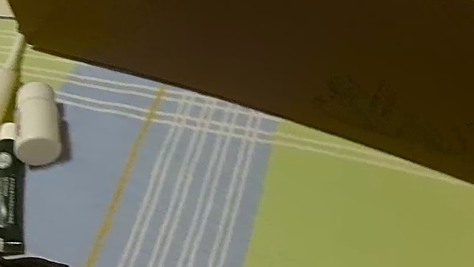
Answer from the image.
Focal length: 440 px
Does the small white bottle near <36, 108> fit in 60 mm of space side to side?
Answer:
Yep
